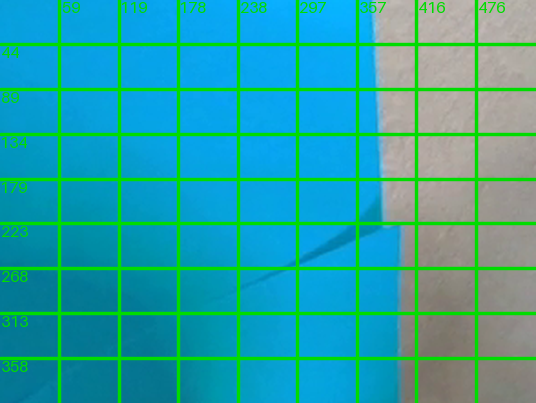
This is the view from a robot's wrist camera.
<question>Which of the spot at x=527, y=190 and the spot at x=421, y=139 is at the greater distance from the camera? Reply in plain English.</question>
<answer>My answer is the spot at x=527, y=190.</answer>
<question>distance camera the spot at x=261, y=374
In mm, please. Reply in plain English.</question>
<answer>88 millimeters or so.</answer>
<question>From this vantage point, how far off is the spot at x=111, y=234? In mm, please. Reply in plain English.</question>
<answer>Its depth is about 69 millimeters.</answer>
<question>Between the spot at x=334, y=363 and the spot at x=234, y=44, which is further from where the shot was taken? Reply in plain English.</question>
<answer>That's the spot at x=334, y=363.</answer>
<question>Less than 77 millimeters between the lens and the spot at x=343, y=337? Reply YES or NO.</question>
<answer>NO</answer>
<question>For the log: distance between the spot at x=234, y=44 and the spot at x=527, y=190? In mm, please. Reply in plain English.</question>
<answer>Looks like 71 millimeters.</answer>
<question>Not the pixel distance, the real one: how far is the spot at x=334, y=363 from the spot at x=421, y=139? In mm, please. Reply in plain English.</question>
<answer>They're about 34 millimeters apart.</answer>
